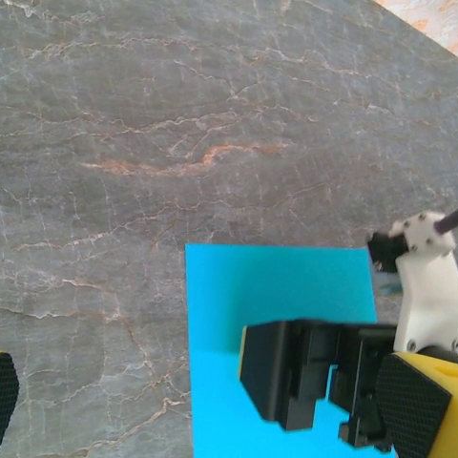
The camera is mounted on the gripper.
The side-to-side move that centers the gripper on the thin cyan-blue square paper sheet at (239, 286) is three centimetres right.
In the pointing direction, the distance still to close between the jaws and the thin cyan-blue square paper sheet is seventeen centimetres.
